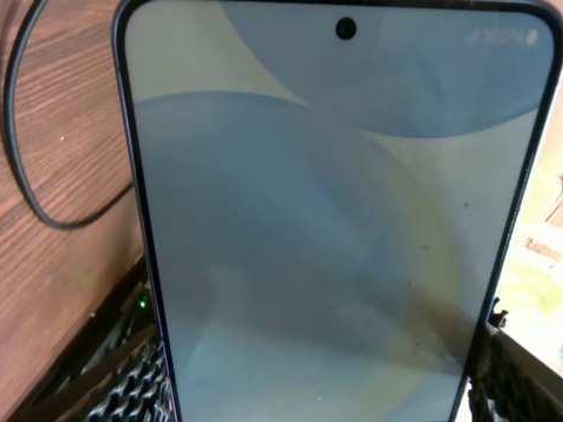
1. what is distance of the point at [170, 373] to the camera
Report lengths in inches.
approx. 3.9 inches
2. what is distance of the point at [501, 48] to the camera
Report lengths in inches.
approx. 2.4 inches
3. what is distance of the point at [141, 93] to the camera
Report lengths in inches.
approx. 2.8 inches
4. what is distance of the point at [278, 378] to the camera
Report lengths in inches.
approx. 3.8 inches
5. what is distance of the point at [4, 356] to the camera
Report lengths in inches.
approx. 11.3 inches
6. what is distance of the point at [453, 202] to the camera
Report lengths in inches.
approx. 2.9 inches
